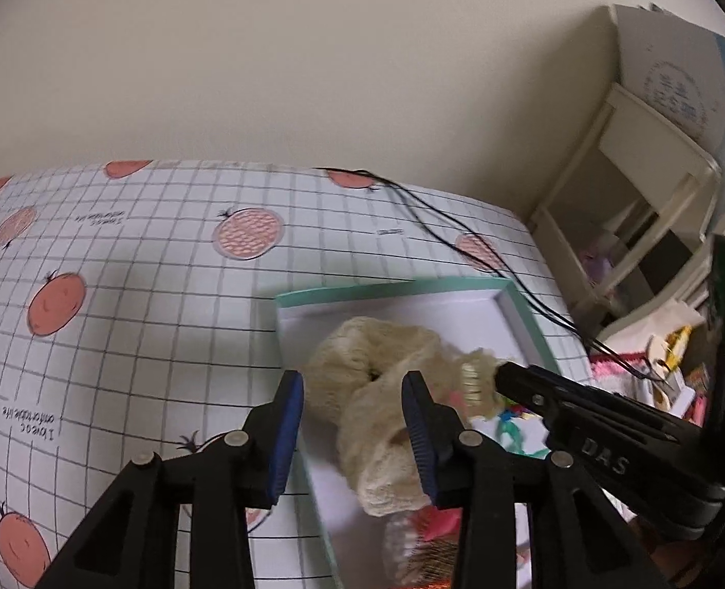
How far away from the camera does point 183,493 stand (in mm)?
60

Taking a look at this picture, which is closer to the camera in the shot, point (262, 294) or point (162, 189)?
point (262, 294)

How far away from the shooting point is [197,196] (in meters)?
0.288

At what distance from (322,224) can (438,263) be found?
12.5 centimetres

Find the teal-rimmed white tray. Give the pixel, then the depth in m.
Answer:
(387, 290), 0.249 m

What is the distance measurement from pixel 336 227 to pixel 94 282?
240 mm

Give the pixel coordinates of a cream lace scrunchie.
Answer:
(372, 357)

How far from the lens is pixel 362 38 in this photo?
0.273 metres

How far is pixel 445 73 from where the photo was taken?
0.316 metres

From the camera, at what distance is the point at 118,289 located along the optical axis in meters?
0.205

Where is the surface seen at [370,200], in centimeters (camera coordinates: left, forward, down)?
(-0.9, 35.4, -10.9)

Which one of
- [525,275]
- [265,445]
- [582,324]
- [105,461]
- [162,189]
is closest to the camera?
[265,445]

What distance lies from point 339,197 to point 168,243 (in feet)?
0.622

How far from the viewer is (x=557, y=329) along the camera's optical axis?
31.9cm

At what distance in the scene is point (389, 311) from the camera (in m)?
0.261

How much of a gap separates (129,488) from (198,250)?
0.236 metres

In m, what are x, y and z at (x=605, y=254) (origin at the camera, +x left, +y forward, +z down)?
(-0.559, 0.562, -0.093)

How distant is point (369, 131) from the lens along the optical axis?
378mm
